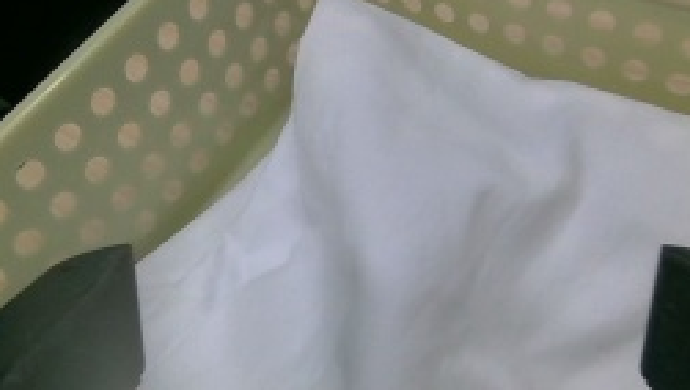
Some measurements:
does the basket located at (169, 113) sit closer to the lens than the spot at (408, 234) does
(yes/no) no
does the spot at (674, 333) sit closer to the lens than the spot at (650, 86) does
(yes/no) yes
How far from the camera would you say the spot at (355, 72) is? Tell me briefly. The depth at the spot at (355, 72) is 0.191 meters.
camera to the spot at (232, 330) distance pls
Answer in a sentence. From the viewpoint of this photo, the spot at (232, 330) is 0.177 meters away.
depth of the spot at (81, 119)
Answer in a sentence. The distance from the camera to the spot at (81, 119) is 0.178 meters.
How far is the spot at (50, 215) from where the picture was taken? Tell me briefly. The spot at (50, 215) is at a depth of 0.179 meters.
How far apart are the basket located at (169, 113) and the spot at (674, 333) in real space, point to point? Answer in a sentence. The spot at (674, 333) lies at a distance from the basket located at (169, 113) of about 0.166 meters.
